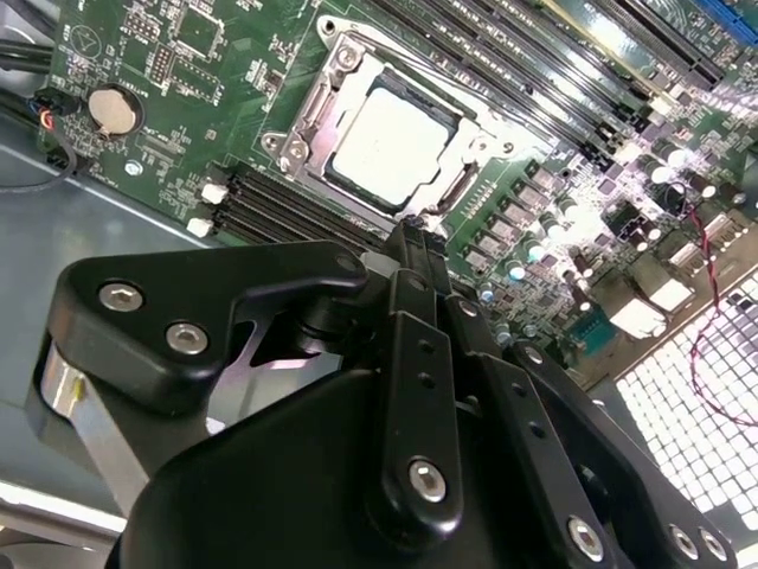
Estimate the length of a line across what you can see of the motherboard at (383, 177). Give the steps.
Real size ≈ 31.3 cm
Edge pixels: (96, 177), (745, 177)
Size in pixels = 745 - 96 = 649 px
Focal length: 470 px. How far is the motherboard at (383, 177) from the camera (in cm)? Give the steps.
Depth = focal length × real size / size in pixels = 470 × 31.3 / 649 = 22.7 cm
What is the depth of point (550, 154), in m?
0.22
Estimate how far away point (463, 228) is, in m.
0.24
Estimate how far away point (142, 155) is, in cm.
22.3
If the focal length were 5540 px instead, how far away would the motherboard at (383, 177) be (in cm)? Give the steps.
Depth = focal length × real size / size in pixels = 5540 × 31.3 / 649 = 267.2 cm
